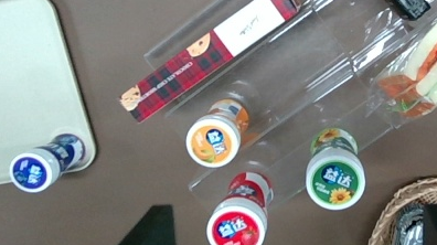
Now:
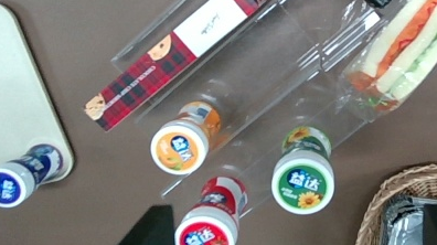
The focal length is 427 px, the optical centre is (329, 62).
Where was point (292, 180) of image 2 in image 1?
[327, 175]
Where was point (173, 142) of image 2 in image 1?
[208, 135]
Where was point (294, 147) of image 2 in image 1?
[326, 145]
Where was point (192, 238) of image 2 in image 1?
[225, 227]
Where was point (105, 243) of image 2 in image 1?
[118, 236]
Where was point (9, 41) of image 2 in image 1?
[46, 31]
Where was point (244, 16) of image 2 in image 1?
[282, 20]
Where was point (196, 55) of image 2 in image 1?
[233, 55]
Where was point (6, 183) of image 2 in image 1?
[33, 168]
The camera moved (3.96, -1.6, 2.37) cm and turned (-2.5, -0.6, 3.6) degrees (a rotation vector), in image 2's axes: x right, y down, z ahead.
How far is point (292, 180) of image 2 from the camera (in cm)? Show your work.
In image 1: (327, 175)
Lens distortion: small
With the camera's turn undone = (327, 175) rotated by (2.5, 0.6, -3.6) degrees = (338, 155)
Parallax in x = 338 - 292 = 46 px
Pixels from centre = 338 - 329 = 9 px
Depth = (focal length · move right - pixels from centre · move ahead) / parallax = (427 · 3.96 - 9 · 2.37) / 46 = (1690.92 - 21.33) / 46 = 1669.59 / 46 = 36.3 cm
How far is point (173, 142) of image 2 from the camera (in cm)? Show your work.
In image 1: (208, 135)
Lens distortion: small
With the camera's turn undone = (208, 135) rotated by (2.5, 0.6, -3.6) degrees = (218, 123)
Parallax in x = 218 - 173 = 45 px
Pixels from centre = 218 - 329 = -111 px
Depth = (focal length · move right - pixels from centre · move ahead) / parallax = (427 · 3.96 - (-111) · 2.37) / 45 = (1690.92 - (-263.07)) / 45 = 1953.99 / 45 = 43.4 cm
